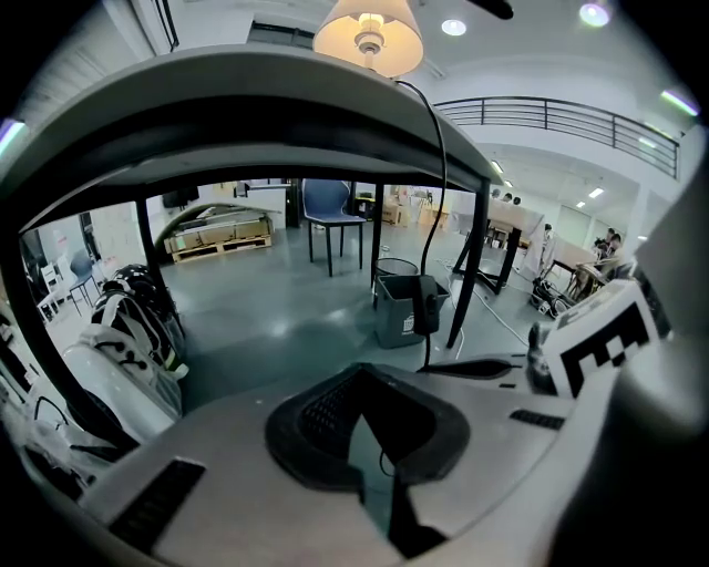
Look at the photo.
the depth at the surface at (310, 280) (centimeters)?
Estimated at 120.4 cm.
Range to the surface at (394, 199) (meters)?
3.805 m or so.
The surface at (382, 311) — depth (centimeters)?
Looks like 66.4 cm.
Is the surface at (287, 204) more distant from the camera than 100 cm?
yes
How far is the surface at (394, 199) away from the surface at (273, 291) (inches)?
Somewhere around 147.8 in.
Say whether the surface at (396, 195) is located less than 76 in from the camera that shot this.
no
